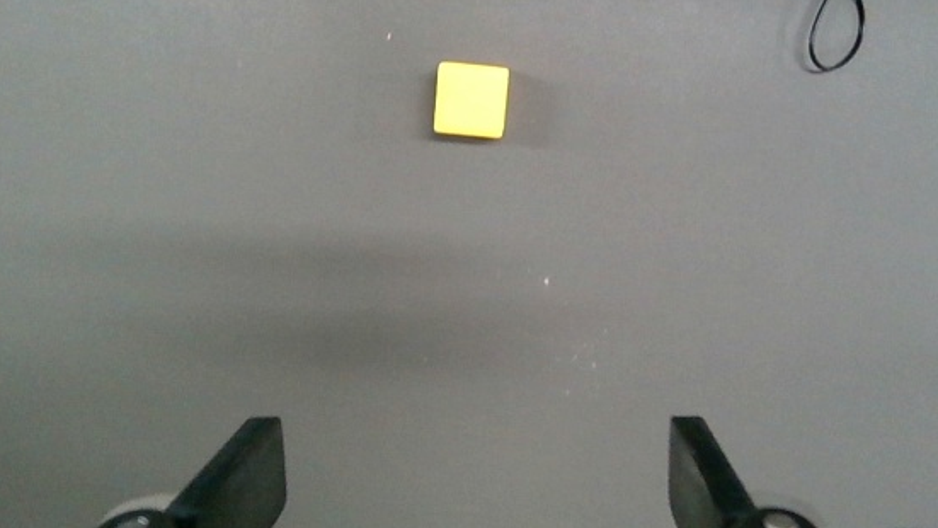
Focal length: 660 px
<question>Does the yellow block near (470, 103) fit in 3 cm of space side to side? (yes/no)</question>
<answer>No</answer>
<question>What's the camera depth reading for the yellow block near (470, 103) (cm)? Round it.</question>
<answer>48</answer>
